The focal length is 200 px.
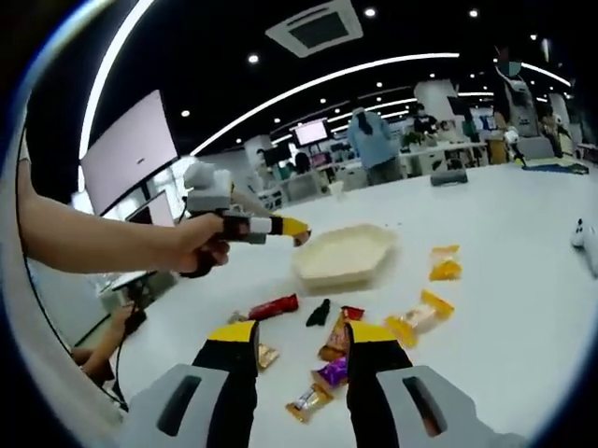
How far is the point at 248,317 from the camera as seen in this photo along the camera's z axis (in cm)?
30.8

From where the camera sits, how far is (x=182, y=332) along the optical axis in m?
0.313

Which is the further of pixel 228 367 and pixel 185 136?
pixel 185 136

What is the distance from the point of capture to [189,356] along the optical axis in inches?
9.58

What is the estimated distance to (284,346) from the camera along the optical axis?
0.758 feet

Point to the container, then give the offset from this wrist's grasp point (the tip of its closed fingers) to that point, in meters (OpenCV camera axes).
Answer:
[345,257], offset (0.076, -0.002, 0.270)

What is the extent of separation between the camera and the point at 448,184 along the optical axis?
60.4cm

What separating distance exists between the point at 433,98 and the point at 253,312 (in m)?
5.858

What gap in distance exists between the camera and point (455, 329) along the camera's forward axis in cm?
15.1

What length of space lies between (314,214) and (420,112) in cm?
382.3

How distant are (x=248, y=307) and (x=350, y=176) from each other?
2543mm

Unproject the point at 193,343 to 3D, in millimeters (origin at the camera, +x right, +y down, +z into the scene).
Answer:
(-196, 203, 274)

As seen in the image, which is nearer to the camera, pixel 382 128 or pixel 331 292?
pixel 331 292

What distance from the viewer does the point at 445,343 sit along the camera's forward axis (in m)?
0.143

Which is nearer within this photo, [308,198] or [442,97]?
[308,198]

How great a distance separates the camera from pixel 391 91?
4075 millimetres

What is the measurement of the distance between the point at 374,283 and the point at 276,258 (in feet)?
0.979

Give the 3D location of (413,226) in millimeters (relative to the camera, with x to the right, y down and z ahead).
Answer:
(263, -12, 419)

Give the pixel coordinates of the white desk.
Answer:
(523, 308)
